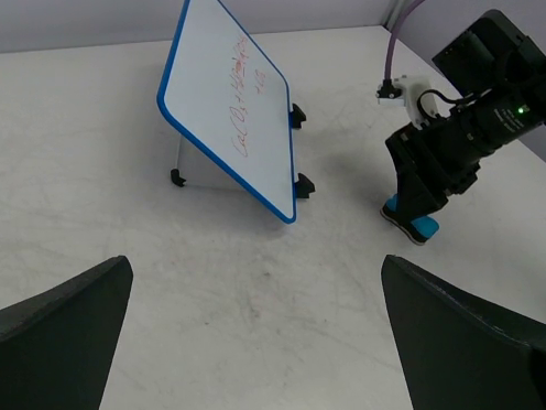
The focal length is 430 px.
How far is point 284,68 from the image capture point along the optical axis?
2.501 ft

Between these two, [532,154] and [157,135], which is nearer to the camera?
[157,135]

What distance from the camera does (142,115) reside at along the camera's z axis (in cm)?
58.5

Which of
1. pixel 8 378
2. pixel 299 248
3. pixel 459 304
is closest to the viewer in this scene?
pixel 8 378

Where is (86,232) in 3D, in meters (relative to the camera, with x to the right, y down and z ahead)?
(-0.196, 0.028, 0.445)

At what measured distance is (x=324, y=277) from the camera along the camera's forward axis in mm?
484

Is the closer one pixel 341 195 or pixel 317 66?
pixel 341 195

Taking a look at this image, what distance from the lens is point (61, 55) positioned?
0.629m

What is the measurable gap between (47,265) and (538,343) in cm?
42.8

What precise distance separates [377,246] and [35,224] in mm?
387

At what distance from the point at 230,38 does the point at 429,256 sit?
15.14 inches

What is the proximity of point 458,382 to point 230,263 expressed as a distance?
38.0cm

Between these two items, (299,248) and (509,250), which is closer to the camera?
(299,248)

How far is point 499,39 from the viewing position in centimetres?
40.4

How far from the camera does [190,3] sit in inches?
20.53

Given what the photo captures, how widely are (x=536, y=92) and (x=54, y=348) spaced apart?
43.6cm

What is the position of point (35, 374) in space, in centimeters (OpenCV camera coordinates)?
(-4.9, 3.5, 8.6)

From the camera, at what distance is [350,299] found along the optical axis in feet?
1.553

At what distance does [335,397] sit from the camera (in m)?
0.396

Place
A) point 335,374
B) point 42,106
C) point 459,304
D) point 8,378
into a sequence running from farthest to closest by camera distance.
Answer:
point 42,106 → point 335,374 → point 459,304 → point 8,378

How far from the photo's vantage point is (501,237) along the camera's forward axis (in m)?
0.607

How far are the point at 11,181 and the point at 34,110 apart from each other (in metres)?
0.123

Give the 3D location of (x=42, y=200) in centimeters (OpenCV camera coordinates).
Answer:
(-24.9, -0.5, 45.7)
